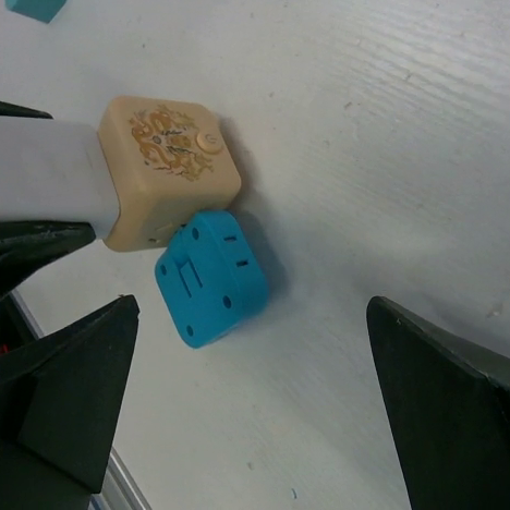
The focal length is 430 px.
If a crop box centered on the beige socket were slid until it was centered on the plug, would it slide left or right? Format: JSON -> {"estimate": "left"}
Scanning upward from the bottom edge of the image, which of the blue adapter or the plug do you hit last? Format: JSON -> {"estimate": "the plug"}
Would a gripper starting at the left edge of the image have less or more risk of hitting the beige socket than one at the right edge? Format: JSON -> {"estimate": "more"}
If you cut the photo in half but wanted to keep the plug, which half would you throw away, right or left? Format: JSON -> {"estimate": "right"}
